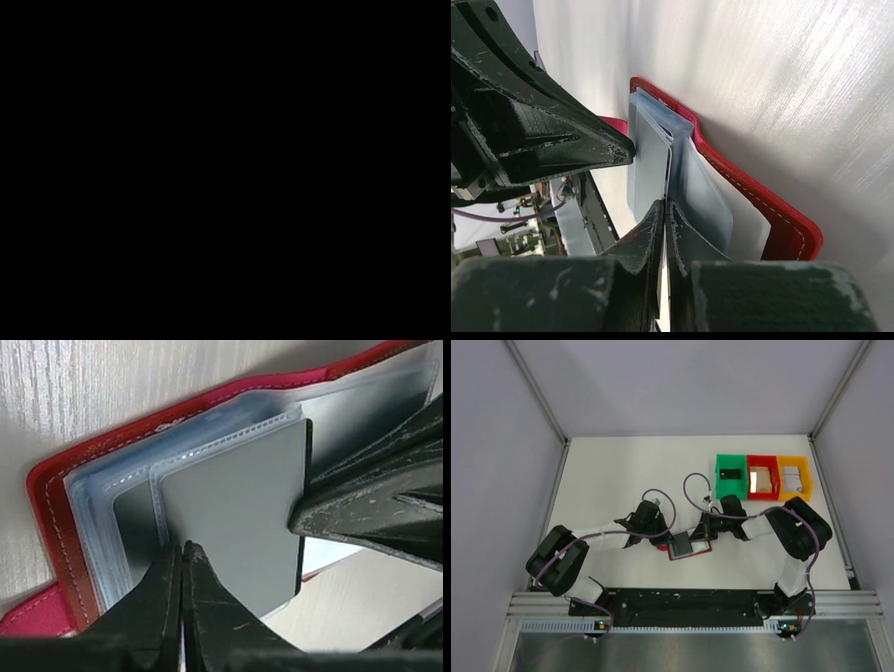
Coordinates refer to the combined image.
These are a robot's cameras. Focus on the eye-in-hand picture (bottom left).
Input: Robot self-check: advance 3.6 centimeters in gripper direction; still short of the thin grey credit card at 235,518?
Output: Nope.
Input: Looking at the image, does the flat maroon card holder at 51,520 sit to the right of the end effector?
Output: Nope.
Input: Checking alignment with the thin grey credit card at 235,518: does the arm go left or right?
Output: right
